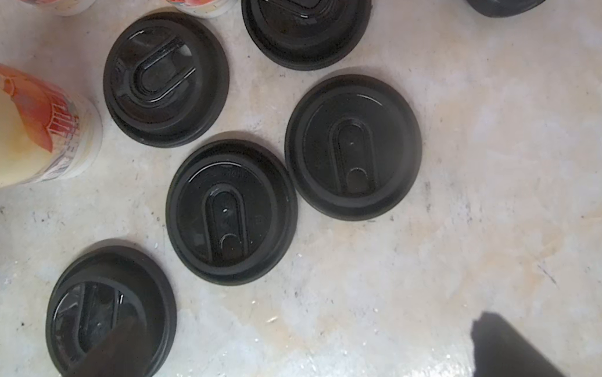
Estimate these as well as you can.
The scene depth at pixel [167, 131] is 0.26 m.
Pixel [61, 155] lies at a distance from pixel [495, 59] of about 0.29 m.
The photo places pixel [313, 332] at a depth of 0.27 m.
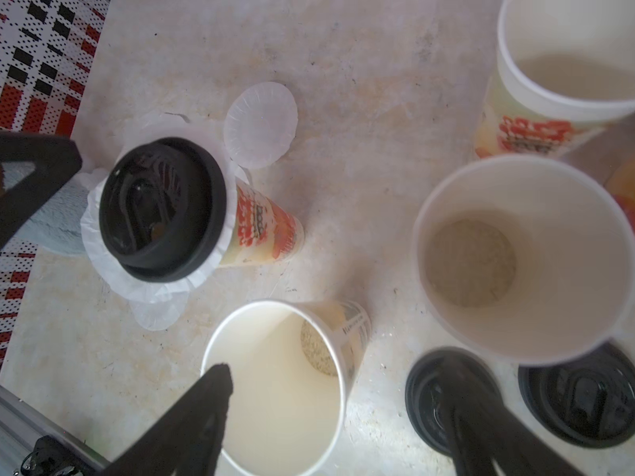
The scene depth at the loose lid near [422, 395] is 0.26 m.
Pixel [304, 50] lies at a distance from the loose lid near [422, 395] of about 0.42 m.
The photo places pixel [251, 224] at a depth of 0.21 m.
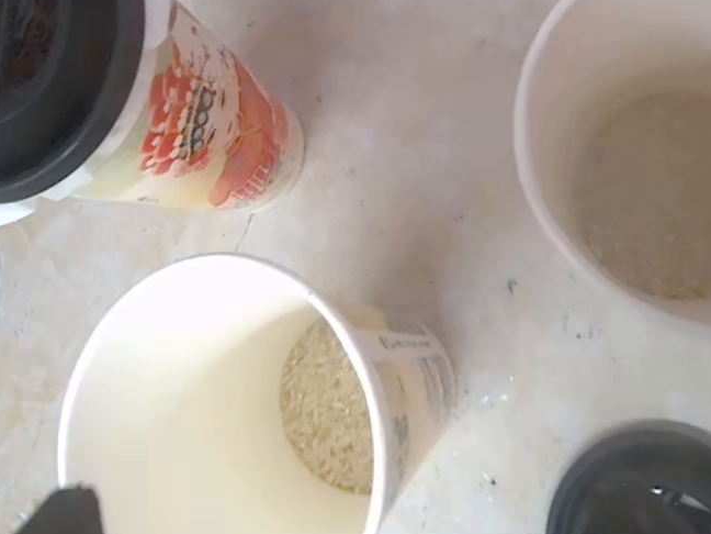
The scene depth at the black lid near [7, 39] is 0.20 m.
Pixel [633, 29] lies at a distance from the black lid near [7, 39] of about 0.18 m.
The photo places pixel [51, 57] at a depth of 0.19 m.
